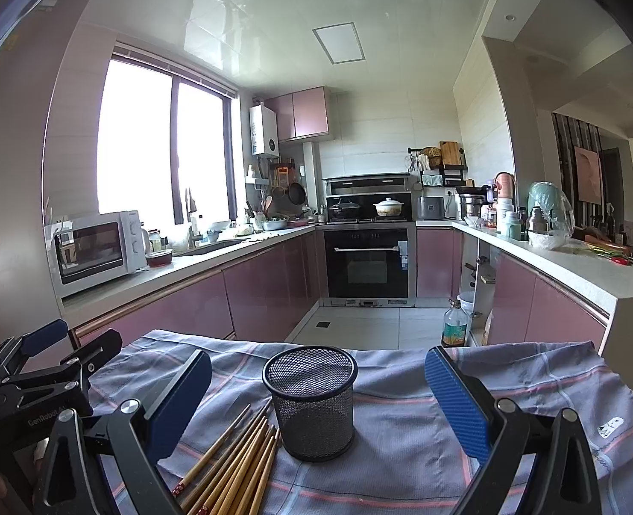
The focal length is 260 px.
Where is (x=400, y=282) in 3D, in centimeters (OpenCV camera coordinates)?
(74.7, 21.4, 223.9)

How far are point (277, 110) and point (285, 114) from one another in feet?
0.36

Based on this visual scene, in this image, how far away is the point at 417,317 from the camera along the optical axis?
6.727ft

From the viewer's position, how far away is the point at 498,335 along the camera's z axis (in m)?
0.98

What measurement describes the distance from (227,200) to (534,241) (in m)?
2.29

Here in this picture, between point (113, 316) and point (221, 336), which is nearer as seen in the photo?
point (113, 316)

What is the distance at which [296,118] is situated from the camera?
8.165 ft

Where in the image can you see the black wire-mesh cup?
(311,400)

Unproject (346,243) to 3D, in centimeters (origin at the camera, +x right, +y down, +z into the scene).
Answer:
(26.5, -12.3, 230.8)

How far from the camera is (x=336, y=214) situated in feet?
7.94

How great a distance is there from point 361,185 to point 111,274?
7.794ft

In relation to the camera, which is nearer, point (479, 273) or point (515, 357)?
point (515, 357)

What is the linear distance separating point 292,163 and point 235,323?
212.3cm

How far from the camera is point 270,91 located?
2.35 m

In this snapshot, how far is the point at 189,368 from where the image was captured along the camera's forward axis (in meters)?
0.09

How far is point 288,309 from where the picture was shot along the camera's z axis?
70.96 inches

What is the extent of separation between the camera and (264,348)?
0.43 meters

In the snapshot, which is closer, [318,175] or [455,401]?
[455,401]
